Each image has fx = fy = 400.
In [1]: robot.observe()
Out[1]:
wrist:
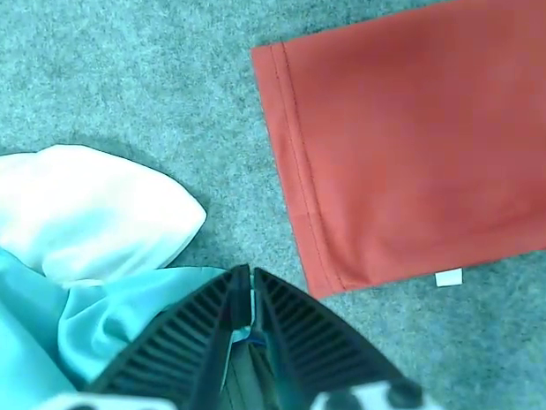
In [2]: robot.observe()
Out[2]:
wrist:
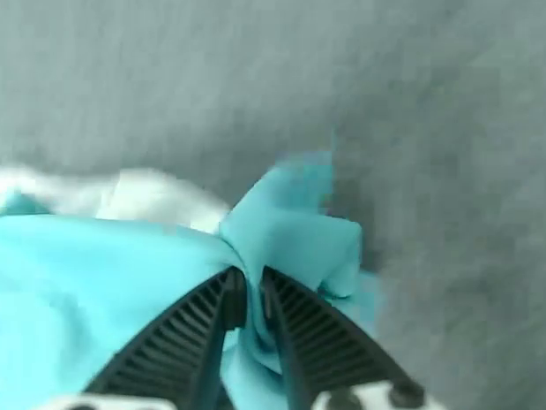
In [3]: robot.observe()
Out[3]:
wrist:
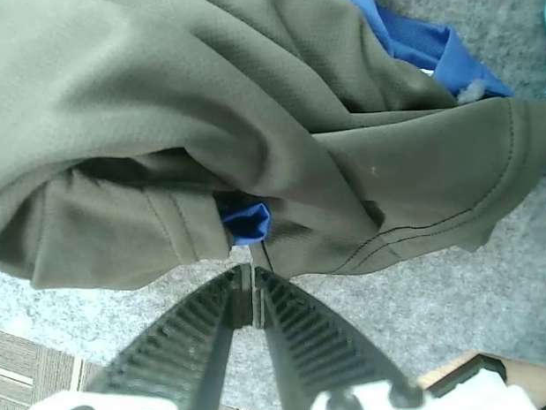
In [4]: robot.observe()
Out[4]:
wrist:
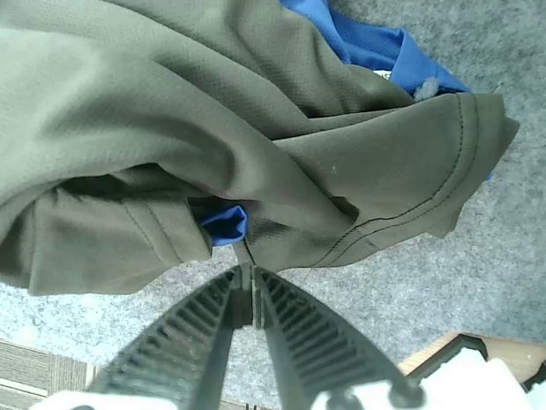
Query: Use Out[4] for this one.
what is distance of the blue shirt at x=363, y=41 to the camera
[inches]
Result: 7.7
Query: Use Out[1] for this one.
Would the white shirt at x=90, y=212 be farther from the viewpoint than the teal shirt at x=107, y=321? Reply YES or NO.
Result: YES.
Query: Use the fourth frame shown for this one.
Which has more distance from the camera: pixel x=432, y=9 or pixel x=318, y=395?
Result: pixel x=432, y=9
